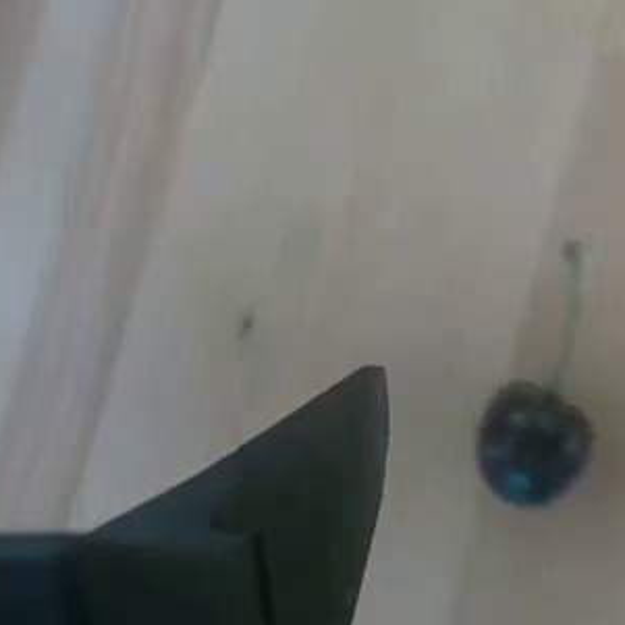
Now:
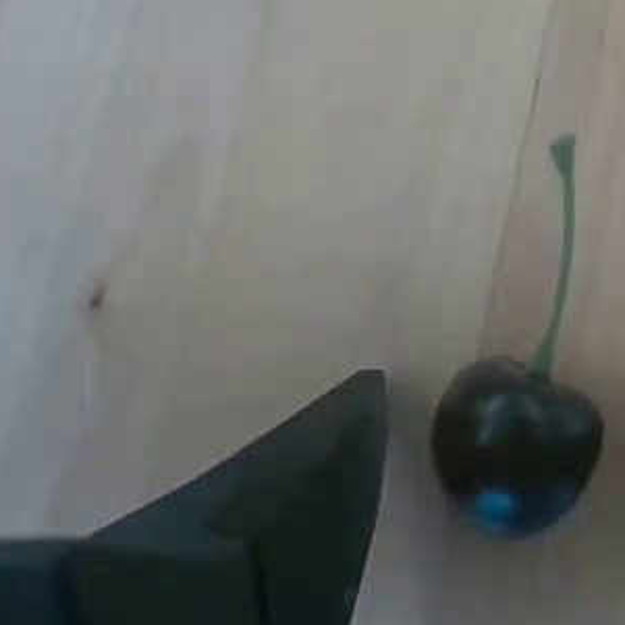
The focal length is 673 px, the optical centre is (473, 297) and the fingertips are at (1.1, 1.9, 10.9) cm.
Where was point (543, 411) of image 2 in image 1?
[553, 422]
